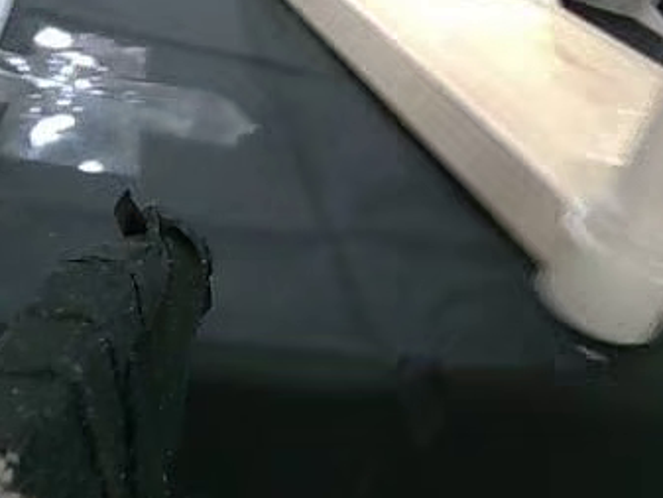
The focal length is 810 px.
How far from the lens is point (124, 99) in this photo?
1.273 ft

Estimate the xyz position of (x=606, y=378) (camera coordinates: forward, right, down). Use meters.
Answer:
(0.309, 0.108, 0.051)

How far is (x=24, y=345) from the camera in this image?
0.073 metres

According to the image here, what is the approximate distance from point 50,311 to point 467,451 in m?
0.232

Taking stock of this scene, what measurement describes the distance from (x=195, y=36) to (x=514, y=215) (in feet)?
0.771

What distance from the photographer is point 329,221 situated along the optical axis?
350 mm

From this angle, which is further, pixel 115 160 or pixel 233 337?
pixel 115 160

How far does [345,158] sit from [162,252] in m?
0.327

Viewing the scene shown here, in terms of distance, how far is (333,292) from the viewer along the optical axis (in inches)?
11.97

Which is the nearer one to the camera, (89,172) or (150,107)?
(89,172)

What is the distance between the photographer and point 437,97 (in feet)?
1.496

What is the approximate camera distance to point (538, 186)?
380mm

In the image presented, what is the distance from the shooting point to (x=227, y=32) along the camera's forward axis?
52.0 centimetres

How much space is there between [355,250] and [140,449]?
10.04 inches

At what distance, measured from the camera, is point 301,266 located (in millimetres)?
312

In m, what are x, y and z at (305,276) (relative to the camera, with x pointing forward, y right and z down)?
(0.308, -0.009, 0.010)

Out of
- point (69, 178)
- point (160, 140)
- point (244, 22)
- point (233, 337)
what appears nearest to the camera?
point (233, 337)
